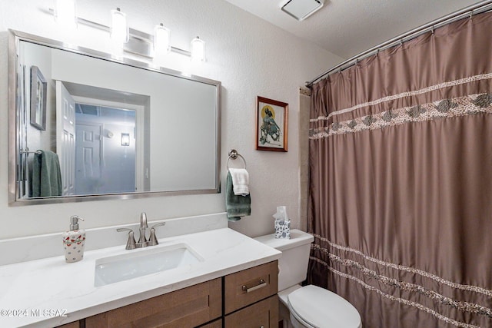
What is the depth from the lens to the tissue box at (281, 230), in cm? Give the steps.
Edge pixels: (282, 219), (282, 238)
Actual size parallel to the image plane ~ 14.0 cm
Size in pixels = 238 - 219 = 19 px
Focal length ~ 210 px
Depth = focal length * actual size / size in pixels = 210 * 14.0 / 19 = 154.7 cm
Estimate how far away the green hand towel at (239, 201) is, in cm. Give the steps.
Edge pixels: (229, 171), (229, 220)
Actual size parallel to the image plane ~ 32.4 cm
Size in pixels = 220 - 171 = 49 px
Depth = focal length * actual size / size in pixels = 210 * 32.4 / 49 = 138.9 cm
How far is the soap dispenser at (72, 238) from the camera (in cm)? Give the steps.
Edge pixels: (74, 215), (74, 262)
Actual size parallel to the image plane ~ 19.9 cm
Size in pixels = 262 - 215 = 47 px
Depth = focal length * actual size / size in pixels = 210 * 19.9 / 47 = 88.9 cm
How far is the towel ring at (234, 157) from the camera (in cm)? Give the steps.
Edge pixels: (229, 150), (229, 167)
Actual size parallel to the image plane ~ 12.4 cm
Size in pixels = 167 - 150 = 17 px
Depth = focal length * actual size / size in pixels = 210 * 12.4 / 17 = 153.2 cm
